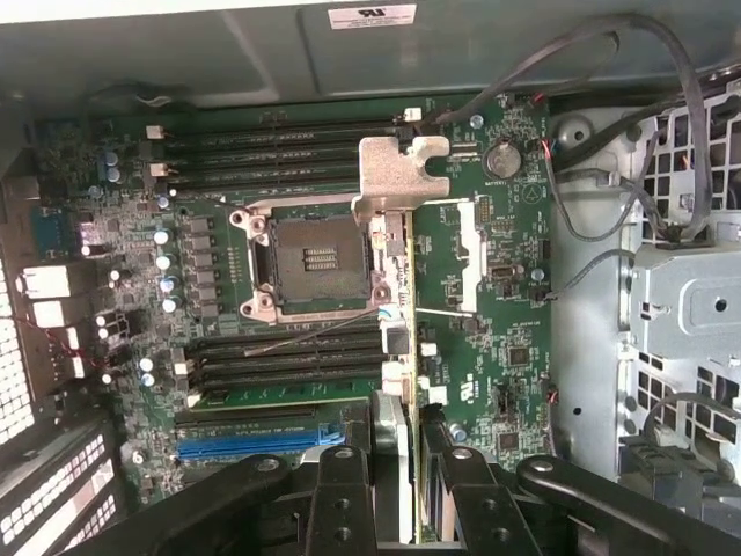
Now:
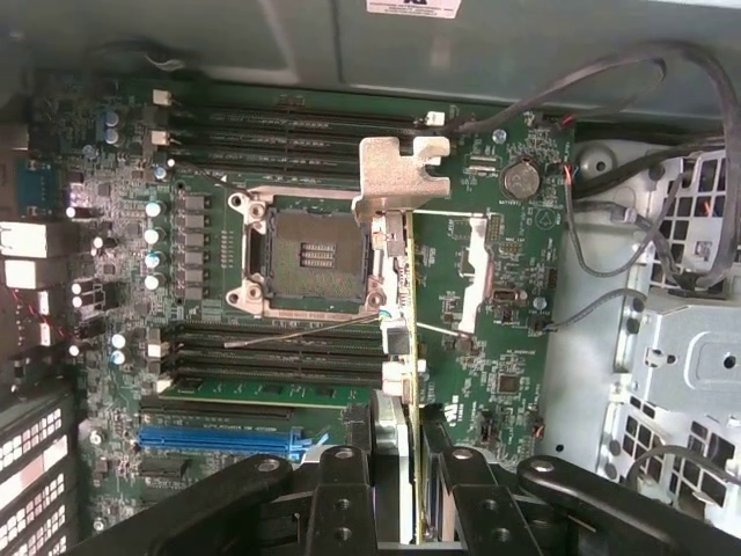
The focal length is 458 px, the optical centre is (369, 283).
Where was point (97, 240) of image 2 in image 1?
[114, 273]
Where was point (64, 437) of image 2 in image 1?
[108, 460]
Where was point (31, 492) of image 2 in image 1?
[87, 515]
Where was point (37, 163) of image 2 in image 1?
[49, 210]
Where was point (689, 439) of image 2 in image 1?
[697, 384]
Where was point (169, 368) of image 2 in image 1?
[196, 384]
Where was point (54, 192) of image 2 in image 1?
[68, 234]
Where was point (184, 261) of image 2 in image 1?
[197, 281]
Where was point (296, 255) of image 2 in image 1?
[300, 261]
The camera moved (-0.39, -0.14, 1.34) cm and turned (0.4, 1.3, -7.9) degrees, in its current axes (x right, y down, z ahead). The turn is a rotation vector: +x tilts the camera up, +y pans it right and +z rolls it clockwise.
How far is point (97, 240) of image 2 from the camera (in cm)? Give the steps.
In image 1: (114, 273)
Lens distortion: small
With the camera's turn undone = (114, 273) rotated by (-0.4, -1.3, 7.9) degrees = (104, 240)
Disparity in x = 104 - 97 = 7 px, too small to triangulate
Depth ≈ 24.9 cm
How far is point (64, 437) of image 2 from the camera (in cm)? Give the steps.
In image 1: (108, 460)
Lens distortion: small
With the camera's turn undone = (108, 460) rotated by (-0.4, -1.3, 7.9) degrees = (71, 427)
Disparity in y = 427 - 437 = -10 px
Pixels from centre = 427 - 283 = 144 px
Depth = (focal length × move down - pixels from centre × move ahead) / disparity = (458 × (-0.14) - 144 × 1.34) / (-10) = (-64.12 - 192.96) / (-10) = -257.08 / (-10) = 25.7 cm
